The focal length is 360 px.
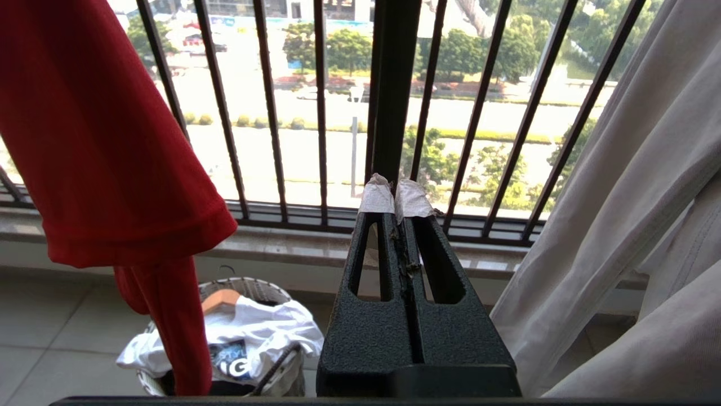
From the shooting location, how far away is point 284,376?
777mm

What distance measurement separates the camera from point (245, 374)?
2.509ft

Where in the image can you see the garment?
(96, 141)

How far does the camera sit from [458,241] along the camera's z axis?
1.098 m
